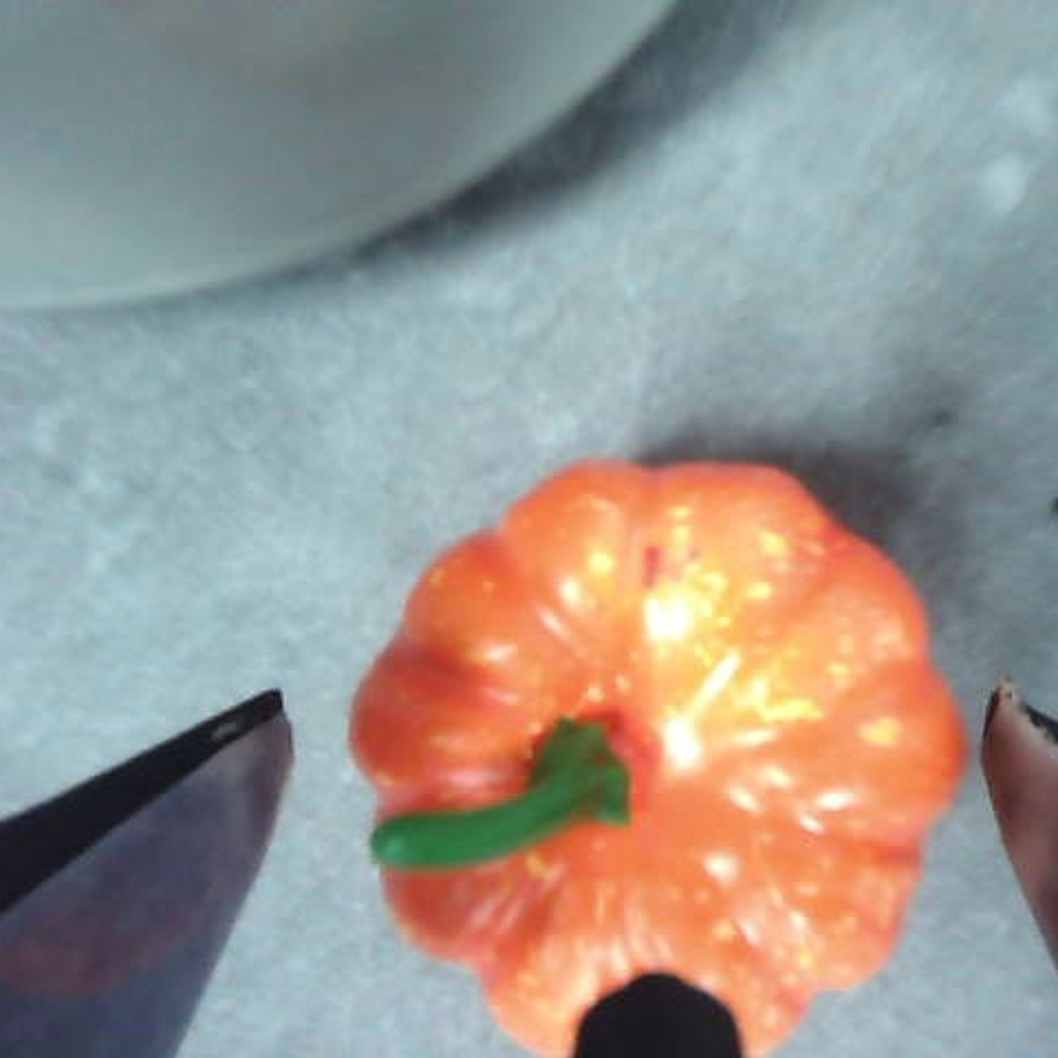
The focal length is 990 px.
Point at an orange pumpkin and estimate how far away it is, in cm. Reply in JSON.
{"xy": [655, 732], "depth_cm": 12.2}
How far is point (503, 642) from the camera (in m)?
0.124
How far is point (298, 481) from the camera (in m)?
0.180
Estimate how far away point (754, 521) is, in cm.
12.8
